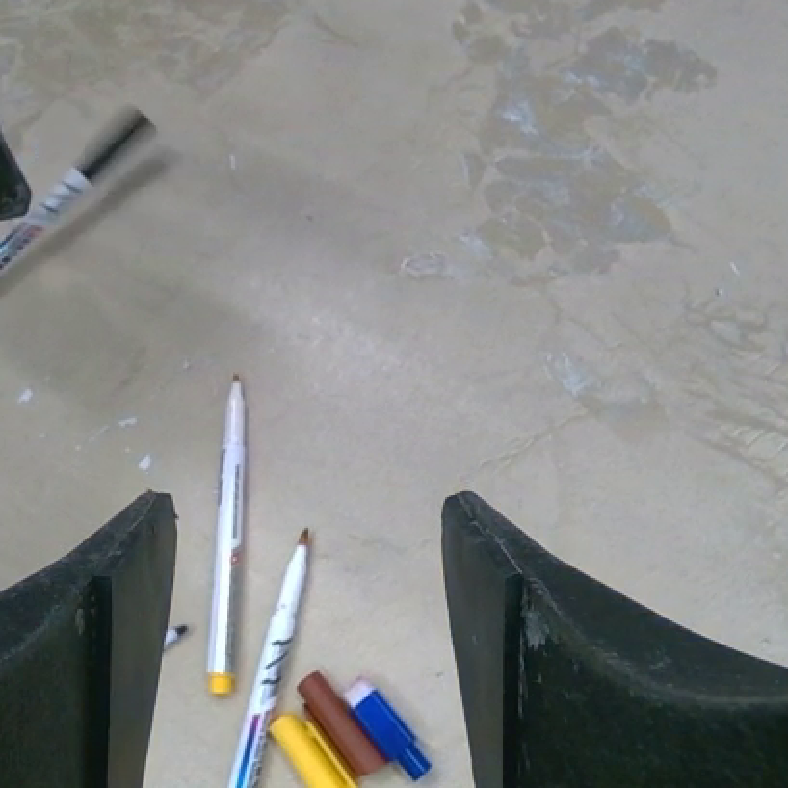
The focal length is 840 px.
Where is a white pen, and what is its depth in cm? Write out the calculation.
Pixel: (230, 496)
Opposite edges: (219, 694), (239, 377)
Span in pixels = √((239 − 219)² + (694 − 377)²) = 318 px
Physical span ≈ 13.2 cm
Distance from the camera = focal length × physical span ÷ span in pixels = 840 × 13.2 ÷ 318 = 34.9 cm
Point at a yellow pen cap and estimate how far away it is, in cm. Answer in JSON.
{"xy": [309, 748], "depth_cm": 30.3}
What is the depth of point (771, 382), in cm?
32.5
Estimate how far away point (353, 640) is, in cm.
32.2
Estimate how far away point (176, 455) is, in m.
0.36
